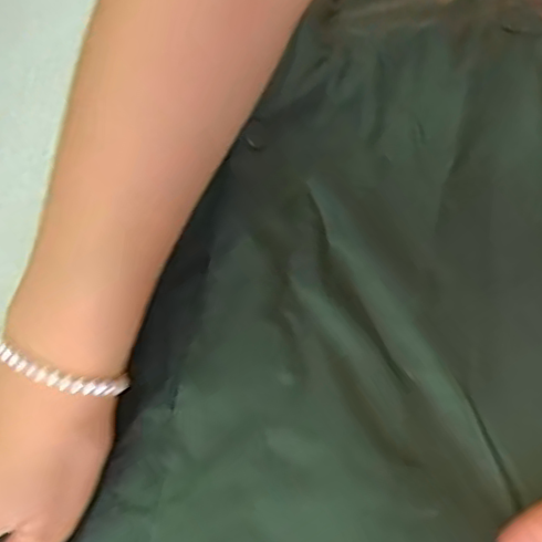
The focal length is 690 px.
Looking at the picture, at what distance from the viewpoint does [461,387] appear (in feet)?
1.053

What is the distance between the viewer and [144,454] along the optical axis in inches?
12.08

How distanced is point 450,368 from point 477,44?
18.8 centimetres

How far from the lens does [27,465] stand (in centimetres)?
26.3

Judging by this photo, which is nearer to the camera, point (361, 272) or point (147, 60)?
point (147, 60)

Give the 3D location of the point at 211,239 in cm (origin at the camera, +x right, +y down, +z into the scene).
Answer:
(-2.9, -1.5, 34.7)

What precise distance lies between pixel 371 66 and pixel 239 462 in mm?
225

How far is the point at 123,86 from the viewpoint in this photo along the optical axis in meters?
0.265

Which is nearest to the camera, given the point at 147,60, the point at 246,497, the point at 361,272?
the point at 147,60

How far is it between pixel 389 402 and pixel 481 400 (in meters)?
0.044

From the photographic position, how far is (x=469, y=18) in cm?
40.4

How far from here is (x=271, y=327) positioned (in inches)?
12.88

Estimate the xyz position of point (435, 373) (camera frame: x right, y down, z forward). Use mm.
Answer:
(79, 49, 325)

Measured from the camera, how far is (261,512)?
0.964ft

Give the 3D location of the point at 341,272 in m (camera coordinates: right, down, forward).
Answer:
(0.035, 0.001, 0.343)

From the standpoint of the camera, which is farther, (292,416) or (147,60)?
(292,416)

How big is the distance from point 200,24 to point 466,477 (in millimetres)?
221

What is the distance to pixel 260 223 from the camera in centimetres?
35.2

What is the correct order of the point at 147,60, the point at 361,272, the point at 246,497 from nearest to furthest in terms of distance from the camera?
the point at 147,60 → the point at 246,497 → the point at 361,272

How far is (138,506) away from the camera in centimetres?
29.9

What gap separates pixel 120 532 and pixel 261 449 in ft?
0.233

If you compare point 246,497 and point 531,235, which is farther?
point 531,235

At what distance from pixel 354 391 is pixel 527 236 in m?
0.121
